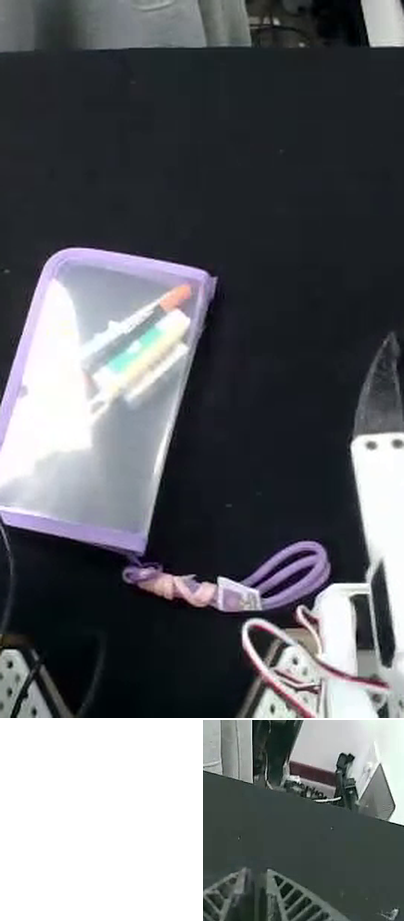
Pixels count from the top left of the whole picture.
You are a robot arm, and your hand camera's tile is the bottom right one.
camera range to the spot at pixel (378, 759)	1.51 metres
the spot at pixel (344, 741) distance from lens	1.78 metres
distance from camera to the spot at pixel (219, 807)	0.47 metres
camera range to the spot at pixel (394, 787)	1.37 metres
the spot at pixel (383, 831) z-depth	0.51 metres
farther object (the spot at pixel (349, 881) | the spot at pixel (398, 752))	The spot at pixel (398, 752)
